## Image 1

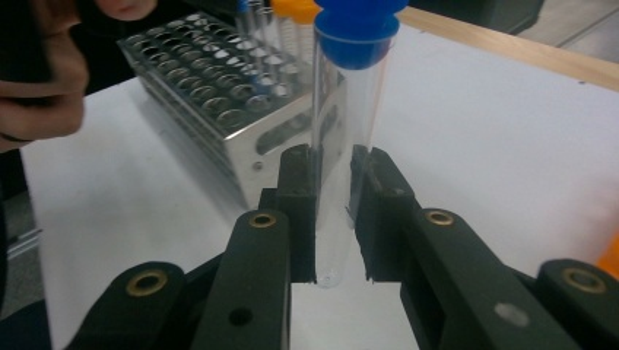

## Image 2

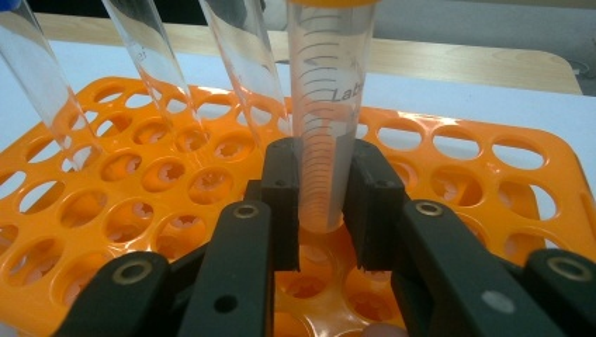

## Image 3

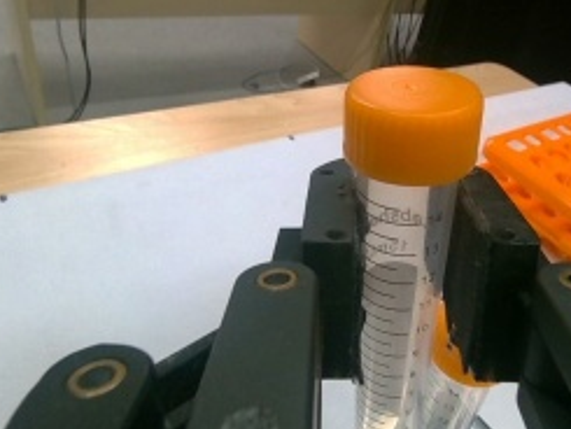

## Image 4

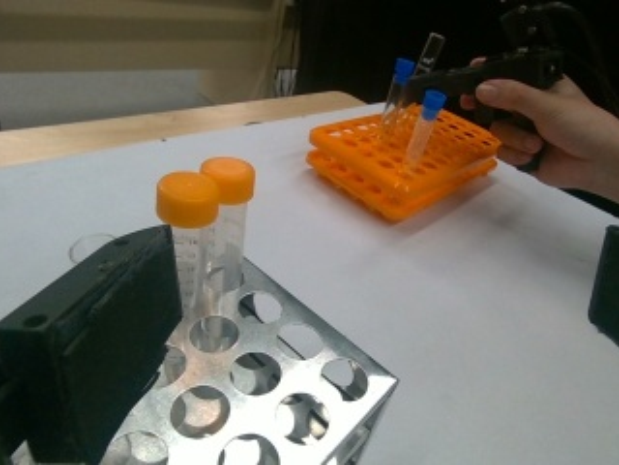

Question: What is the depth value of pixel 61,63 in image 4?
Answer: ~140.4 centimetres.

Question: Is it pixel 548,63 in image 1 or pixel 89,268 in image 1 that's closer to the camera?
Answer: Pixel 89,268 in image 1.

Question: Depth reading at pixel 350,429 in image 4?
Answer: ~14.5 centimetres.

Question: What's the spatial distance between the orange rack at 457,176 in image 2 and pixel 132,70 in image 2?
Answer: ~28.9 centimetres.

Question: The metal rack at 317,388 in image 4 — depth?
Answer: ~15.4 centimetres.

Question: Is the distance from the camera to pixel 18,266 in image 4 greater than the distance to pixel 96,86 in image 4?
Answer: No.

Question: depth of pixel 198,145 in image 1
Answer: ~29.2 centimetres.

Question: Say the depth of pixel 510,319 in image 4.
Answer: ~31.9 centimetres.

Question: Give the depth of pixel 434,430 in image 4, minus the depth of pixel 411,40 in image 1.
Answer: -19.5 centimetres.

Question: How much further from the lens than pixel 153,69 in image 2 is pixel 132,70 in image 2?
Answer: ~17.1 centimetres.

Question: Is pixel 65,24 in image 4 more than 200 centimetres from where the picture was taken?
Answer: No.

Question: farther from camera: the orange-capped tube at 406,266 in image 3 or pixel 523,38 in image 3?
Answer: Pixel 523,38 in image 3.

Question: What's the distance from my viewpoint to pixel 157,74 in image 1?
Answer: ~27.9 centimetres.

